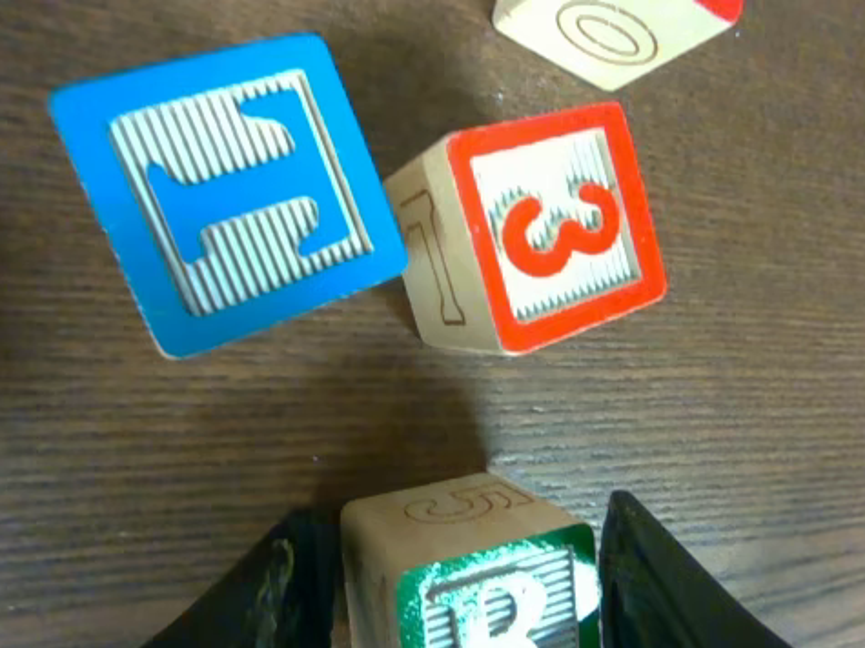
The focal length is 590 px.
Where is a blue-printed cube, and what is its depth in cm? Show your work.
Position in the image: (215, 144)
Opposite edges: (182, 60), (284, 319)
Apparent span = √((284 − 182)² + (319 − 60)²) = 278 px
True span ≈ 3.0 cm
Distance from the camera = focal length × true span ÷ apparent span = 590 × 3.0 ÷ 278 = 6.4 cm
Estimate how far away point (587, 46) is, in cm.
11.2
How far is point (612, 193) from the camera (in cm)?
8.8
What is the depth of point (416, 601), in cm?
7.3
